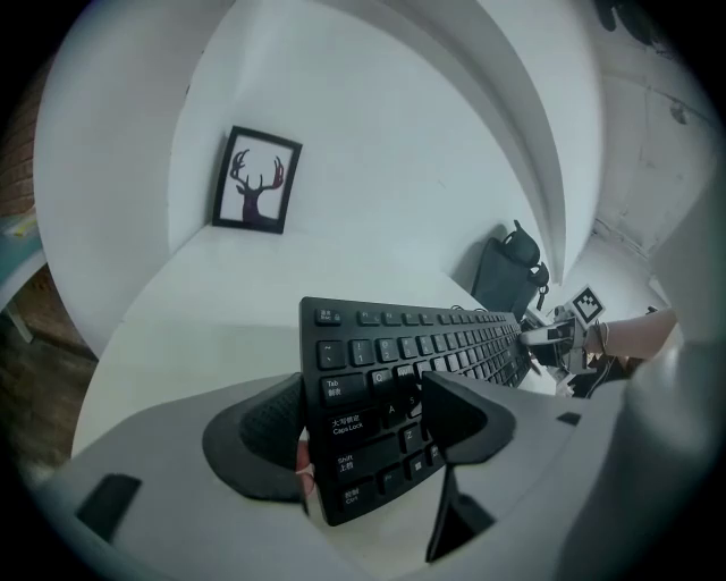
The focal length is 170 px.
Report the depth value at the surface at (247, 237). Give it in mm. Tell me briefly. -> The surface at (247, 237) is at a depth of 290 mm.
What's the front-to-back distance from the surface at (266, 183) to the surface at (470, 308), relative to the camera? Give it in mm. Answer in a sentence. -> Relative to the camera, the surface at (470, 308) is deeper than the surface at (266, 183) by 208 mm.
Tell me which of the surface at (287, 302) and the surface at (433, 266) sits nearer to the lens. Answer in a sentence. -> The nearer to the camera, of the surface at (287, 302) and the surface at (433, 266), is the surface at (287, 302).
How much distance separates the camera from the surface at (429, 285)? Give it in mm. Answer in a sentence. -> From the viewpoint of this photo, the surface at (429, 285) is 499 mm away.
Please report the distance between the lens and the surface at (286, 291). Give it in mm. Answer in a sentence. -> Measured from the camera, the surface at (286, 291) is 227 mm away.
